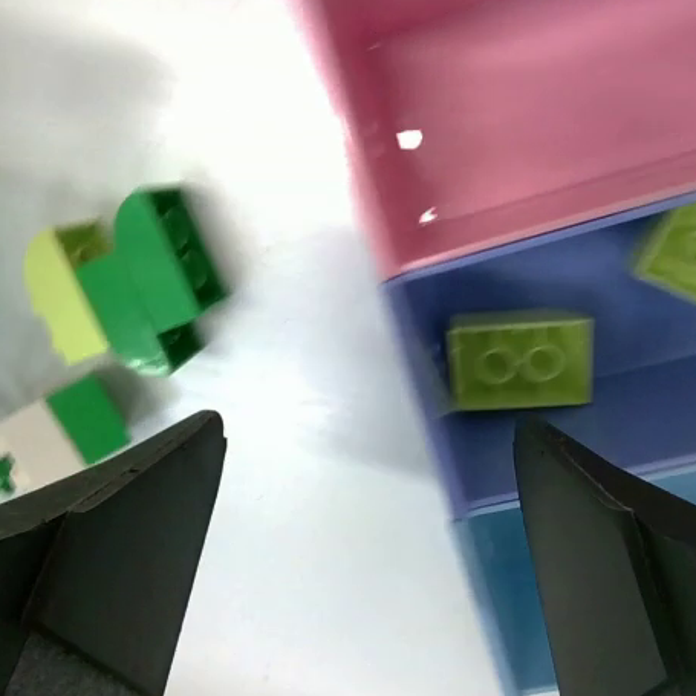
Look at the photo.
the dark green lego at (x=164, y=253) depth estimate - 20.6 centimetres
estimated 3D distance, the pink box at (x=510, y=112) to the dark green lego at (x=164, y=253) - 13.0 centimetres
the pink box at (x=510, y=112) camera distance - 21.0 centimetres
